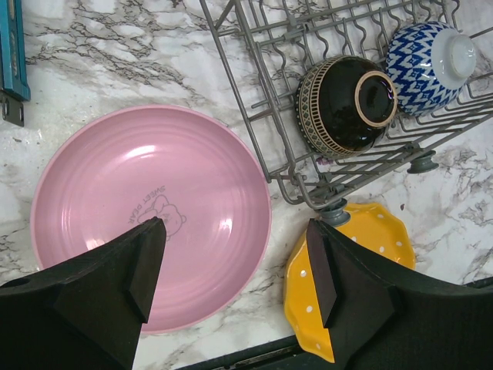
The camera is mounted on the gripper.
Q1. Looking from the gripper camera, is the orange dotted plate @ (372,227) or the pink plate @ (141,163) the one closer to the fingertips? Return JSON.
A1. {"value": "pink plate"}

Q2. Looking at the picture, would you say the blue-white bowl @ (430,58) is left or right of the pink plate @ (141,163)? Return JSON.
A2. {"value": "right"}

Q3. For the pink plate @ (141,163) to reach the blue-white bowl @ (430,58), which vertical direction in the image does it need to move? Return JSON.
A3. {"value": "up"}

